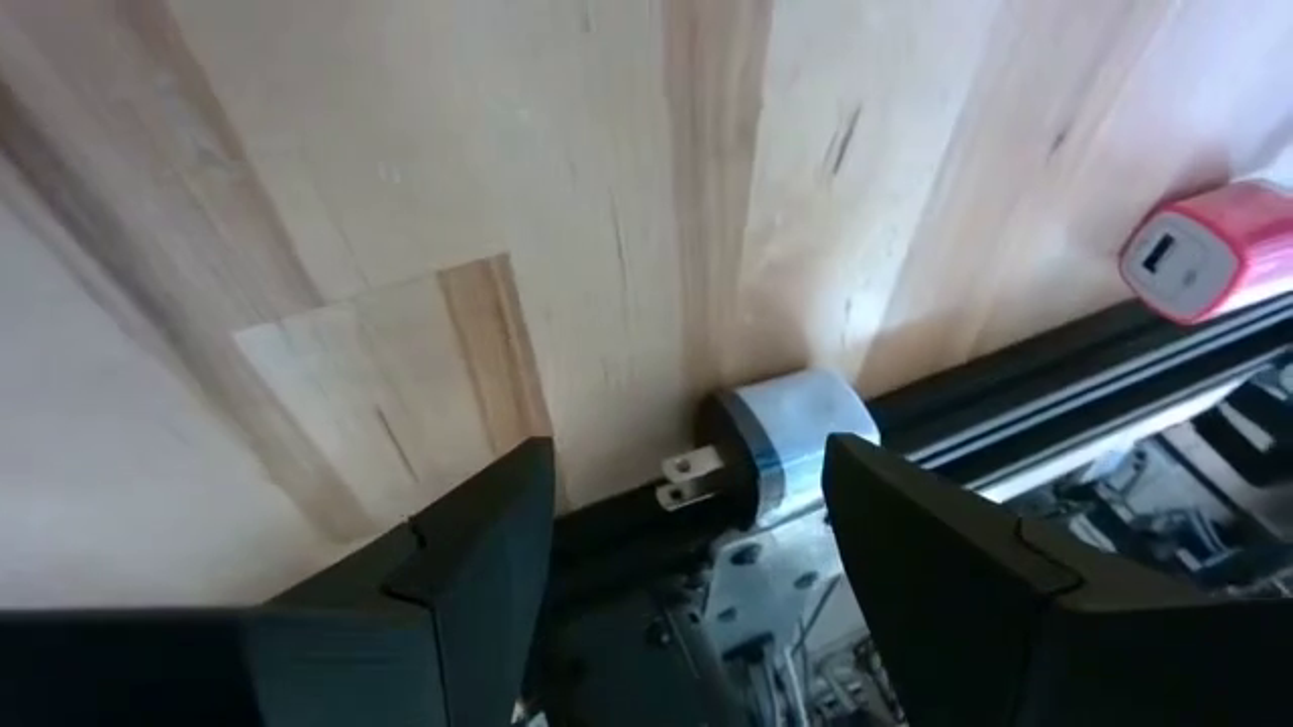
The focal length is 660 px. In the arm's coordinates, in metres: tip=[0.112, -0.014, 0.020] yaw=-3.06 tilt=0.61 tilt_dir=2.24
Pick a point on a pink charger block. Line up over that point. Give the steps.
Pink charger block: pixel (1209, 251)
Going straight down, the gripper lands at: (629, 321)
Gap right in the picture ~ 0.156 m
Gap up in the picture ~ -0.017 m (as if seen from straight overhead; perspective puts the point's pixel above the landing spot)
Picture right, in the arm's axes = (cos(yaw), sin(yaw)) = (cos(-3.06), sin(-3.06)) = (-0.997, -0.082)
Picture up, in the arm's axes = (-sin(yaw), cos(yaw)) = (0.082, -0.997)
Move = gap right * picture right + gap up * picture up = 0.156 * (-0.997, -0.082) + (-0.017) * (0.082, -0.997) = (-0.157, 0.004) m
New position = tip + move = (0.112, -0.014) + (-0.157, 0.004) = (-0.045, -0.010) m
Length of the move = sqrt((-0.157)**2 + 0.004**2) = 0.157 m
Lined up before the move (within 0.02 m)? 0.157 >= 0.02, so no
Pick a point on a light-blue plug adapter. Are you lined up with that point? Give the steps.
Light-blue plug adapter: pixel (794, 445)
Going straight down, the gripper lands at: (629, 321)
Gap right in the picture ~ 0.032 m
Gap up in the picture ~ -0.033 m
Picture right, in the arm's axes = (cos(yaw), sin(yaw)) = (cos(-3.06), sin(-3.06)) = (-0.997, -0.082)
Picture up, in the arm's axes = (-sin(yaw), cos(yaw)) = (0.082, -0.997)
Move = gap right * picture right + gap up * picture up = 0.032 * (-0.997, -0.082) + (-0.033) * (0.082, -0.997) = (-0.035, 0.030) m
New position = tip + move = (0.112, -0.014) + (-0.035, 0.030) = (0.077, 0.016) m
Length of the move = sqrt((-0.035)**2 + 0.030**2) = 0.046 m
Lined up (within 0.02 m)? 0.046 >= 0.02, so no
